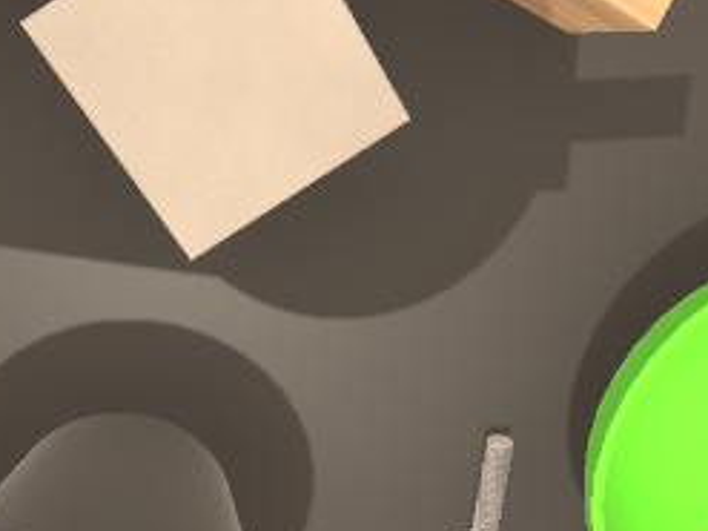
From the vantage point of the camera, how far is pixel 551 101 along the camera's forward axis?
0.239m

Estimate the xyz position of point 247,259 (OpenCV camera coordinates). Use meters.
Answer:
(-0.029, -0.001, 0.239)

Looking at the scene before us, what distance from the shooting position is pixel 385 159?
0.778 ft

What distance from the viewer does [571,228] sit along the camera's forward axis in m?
0.249

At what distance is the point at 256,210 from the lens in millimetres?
181

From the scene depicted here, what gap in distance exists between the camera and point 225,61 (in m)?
0.174

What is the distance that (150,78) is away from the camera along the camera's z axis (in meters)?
0.173

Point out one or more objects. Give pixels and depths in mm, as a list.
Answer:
- block (219, 61): 174 mm

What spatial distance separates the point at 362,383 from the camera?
252 millimetres

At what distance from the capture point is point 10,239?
9.02 inches
